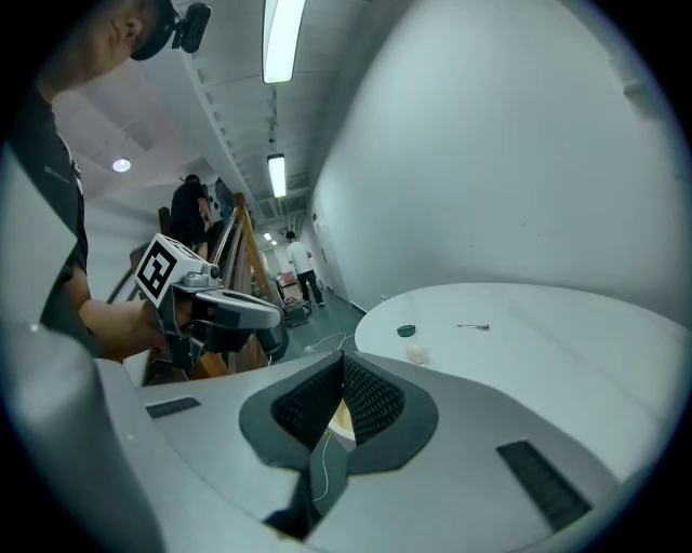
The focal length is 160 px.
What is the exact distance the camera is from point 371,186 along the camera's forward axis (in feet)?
3.996

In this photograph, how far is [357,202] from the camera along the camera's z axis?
5.003 ft

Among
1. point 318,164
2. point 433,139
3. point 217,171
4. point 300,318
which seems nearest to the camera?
point 433,139

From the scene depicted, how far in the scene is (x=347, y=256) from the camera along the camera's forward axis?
7.513 feet

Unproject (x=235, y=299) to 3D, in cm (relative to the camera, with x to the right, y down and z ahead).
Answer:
(-13.8, 3.4, 18.0)

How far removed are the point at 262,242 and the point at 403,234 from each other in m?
4.070

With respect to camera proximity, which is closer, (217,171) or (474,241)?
(474,241)

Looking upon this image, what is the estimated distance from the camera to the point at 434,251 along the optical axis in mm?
875

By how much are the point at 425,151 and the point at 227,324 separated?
1.006 metres

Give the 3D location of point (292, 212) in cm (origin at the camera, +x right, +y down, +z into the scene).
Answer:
(-136.8, -156.3, 394.5)

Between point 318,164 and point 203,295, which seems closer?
point 203,295

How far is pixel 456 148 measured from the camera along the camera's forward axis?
51.8cm

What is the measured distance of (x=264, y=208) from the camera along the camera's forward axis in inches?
130.67

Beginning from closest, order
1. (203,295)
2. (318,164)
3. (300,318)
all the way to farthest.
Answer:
(203,295) < (318,164) < (300,318)

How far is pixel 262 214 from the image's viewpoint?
11.530 feet

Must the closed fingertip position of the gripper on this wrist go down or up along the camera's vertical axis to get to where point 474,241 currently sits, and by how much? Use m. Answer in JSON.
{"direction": "up", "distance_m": 0.196}

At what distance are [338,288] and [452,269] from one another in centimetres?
269.1

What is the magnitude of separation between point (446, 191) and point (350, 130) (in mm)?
1054

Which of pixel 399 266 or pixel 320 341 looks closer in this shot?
pixel 399 266

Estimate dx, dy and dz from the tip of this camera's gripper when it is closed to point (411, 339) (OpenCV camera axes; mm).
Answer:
(197, 141, 327)

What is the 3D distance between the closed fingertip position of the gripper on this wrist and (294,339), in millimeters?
2411

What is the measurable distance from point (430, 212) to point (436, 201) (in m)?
0.071

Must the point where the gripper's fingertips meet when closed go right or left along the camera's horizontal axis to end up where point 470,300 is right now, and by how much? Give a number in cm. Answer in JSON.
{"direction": "right", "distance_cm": 46.0}

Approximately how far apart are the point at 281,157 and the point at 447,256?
194.6 centimetres

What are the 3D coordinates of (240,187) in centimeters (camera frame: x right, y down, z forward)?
(-158.8, -129.4, 205.0)

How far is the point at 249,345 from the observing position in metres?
1.263

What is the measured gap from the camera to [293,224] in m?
4.257
